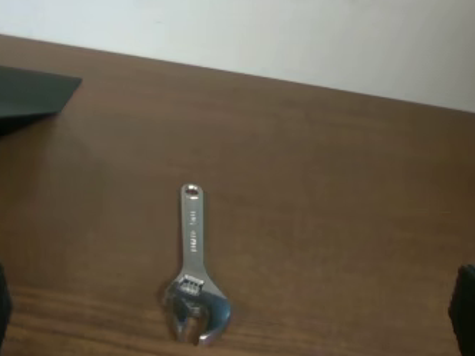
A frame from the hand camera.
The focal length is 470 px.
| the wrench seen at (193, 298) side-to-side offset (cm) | left by 2.3 |
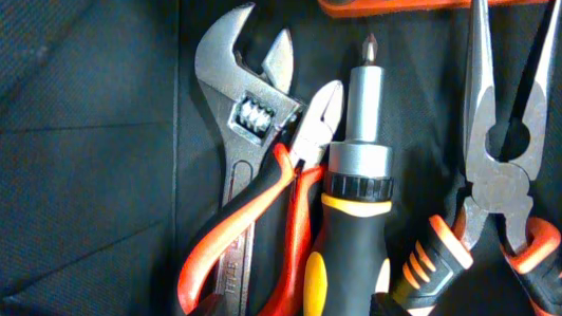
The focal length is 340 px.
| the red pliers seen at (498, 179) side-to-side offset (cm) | right by 6.1 |
